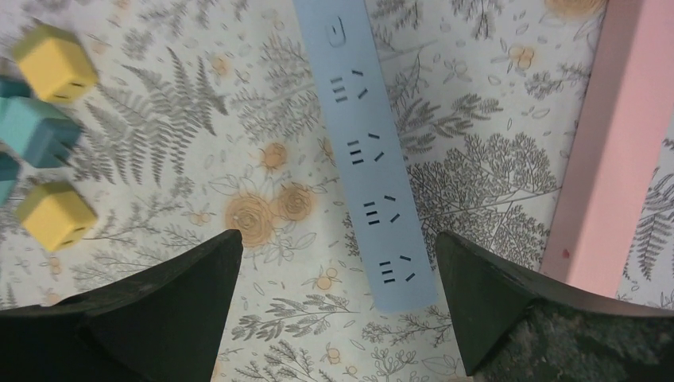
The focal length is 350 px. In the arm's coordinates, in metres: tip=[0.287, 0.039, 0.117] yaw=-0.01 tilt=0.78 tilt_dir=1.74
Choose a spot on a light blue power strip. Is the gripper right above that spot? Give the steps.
Light blue power strip: pixel (333, 20)
Going straight down, the gripper lands at: (361, 208)
Error right in the picture ~ -0.018 m
Error up in the picture ~ 0.123 m
Picture right, in the arm's axes = (cos(yaw), sin(yaw)) = (cos(-0.01), sin(-0.01)) = (1.000, -0.010)
Picture up, in the arm's axes = (-sin(yaw), cos(yaw)) = (0.010, 1.000)
Move = error right * picture right + error up * picture up = -0.018 * (1.000, -0.010) + 0.123 * (0.010, 1.000) = (-0.017, 0.123) m
New position = tip + move = (0.287, 0.039) + (-0.017, 0.123) = (0.270, 0.162) m
Distance to move = sqrt((-0.017)**2 + 0.123**2) = 0.124 m
Lined up (within 0.02 m)? 0.124 >= 0.02, so no
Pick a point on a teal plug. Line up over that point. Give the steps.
Teal plug: pixel (40, 133)
Going straight down, the gripper lands at: (361, 208)
Error right in the picture ~ -0.252 m
Error up in the picture ~ 0.054 m
Picture right, in the arm's axes = (cos(yaw), sin(yaw)) = (cos(-0.01), sin(-0.01)) = (1.000, -0.010)
Picture up, in the arm's axes = (-sin(yaw), cos(yaw)) = (0.010, 1.000)
Move = error right * picture right + error up * picture up = -0.252 * (1.000, -0.010) + 0.054 * (0.010, 1.000) = (-0.251, 0.057) m
New position = tip + move = (0.287, 0.039) + (-0.251, 0.057) = (0.036, 0.096) m
Distance to move = sqrt((-0.251)**2 + 0.057**2) = 0.257 m
Already lined up (within 0.02 m)? 0.257 >= 0.02, so no
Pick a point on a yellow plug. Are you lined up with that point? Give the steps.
Yellow plug: pixel (57, 218)
Going straight down, the gripper lands at: (361, 208)
Error right in the picture ~ -0.246 m
Error up in the picture ~ -0.013 m
Picture right, in the arm's axes = (cos(yaw), sin(yaw)) = (cos(-0.01), sin(-0.01)) = (1.000, -0.010)
Picture up, in the arm's axes = (-sin(yaw), cos(yaw)) = (0.010, 1.000)
Move = error right * picture right + error up * picture up = -0.246 * (1.000, -0.010) + (-0.013) * (0.010, 1.000) = (-0.246, -0.011) m
New position = tip + move = (0.287, 0.039) + (-0.246, -0.011) = (0.041, 0.028) m
Distance to move = sqrt((-0.246)**2 + (-0.011)**2) = 0.246 m
Lined up (within 0.02 m)? 0.246 >= 0.02, so no
